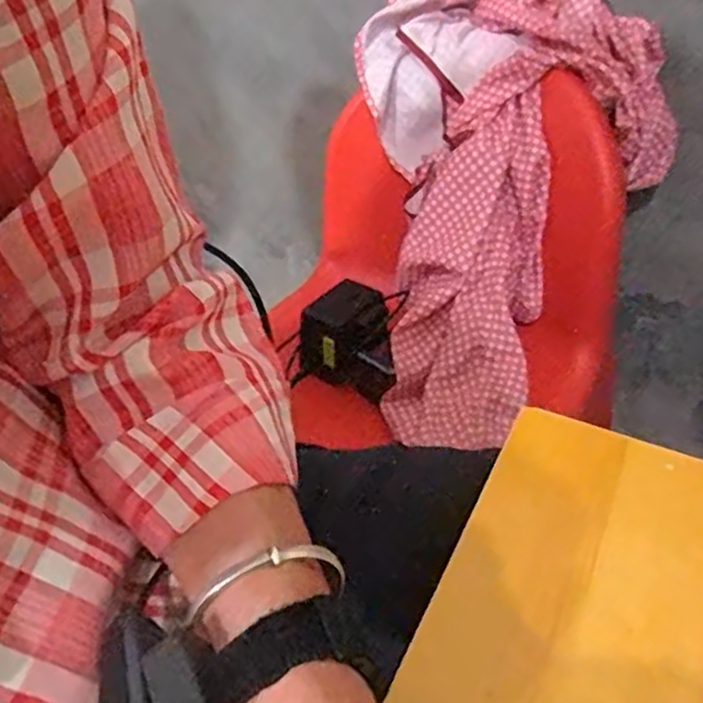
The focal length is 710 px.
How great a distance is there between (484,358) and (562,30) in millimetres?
287

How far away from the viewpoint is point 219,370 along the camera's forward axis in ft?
0.936

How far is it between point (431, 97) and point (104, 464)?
1.617ft

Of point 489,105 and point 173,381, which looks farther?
point 489,105

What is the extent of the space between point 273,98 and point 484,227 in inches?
16.11

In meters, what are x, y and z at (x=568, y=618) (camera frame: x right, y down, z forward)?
(0.085, 0.104, 0.280)

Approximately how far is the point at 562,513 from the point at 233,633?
15.4cm

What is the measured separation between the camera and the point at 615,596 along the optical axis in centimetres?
28.6

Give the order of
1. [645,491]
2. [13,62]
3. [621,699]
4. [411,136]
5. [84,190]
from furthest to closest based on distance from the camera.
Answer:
[411,136], [645,491], [621,699], [84,190], [13,62]

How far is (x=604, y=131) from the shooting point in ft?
1.930

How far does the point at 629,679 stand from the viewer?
26.2cm

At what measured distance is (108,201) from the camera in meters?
0.240

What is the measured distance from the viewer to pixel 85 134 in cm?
22.6

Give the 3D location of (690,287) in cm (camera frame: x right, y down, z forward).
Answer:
(37.4, -7.1, 75.3)

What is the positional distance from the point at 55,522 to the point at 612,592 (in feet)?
0.705

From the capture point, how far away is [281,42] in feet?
2.721

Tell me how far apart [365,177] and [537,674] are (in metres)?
0.553

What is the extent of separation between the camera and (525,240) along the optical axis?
0.640m

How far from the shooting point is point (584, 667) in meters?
0.266

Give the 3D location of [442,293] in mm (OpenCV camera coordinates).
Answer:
(82, -53, 622)

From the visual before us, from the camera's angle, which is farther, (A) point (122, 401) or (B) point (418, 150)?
(B) point (418, 150)

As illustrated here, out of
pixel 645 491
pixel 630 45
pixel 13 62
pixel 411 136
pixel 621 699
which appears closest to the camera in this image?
pixel 13 62

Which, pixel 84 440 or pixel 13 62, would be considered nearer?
pixel 13 62
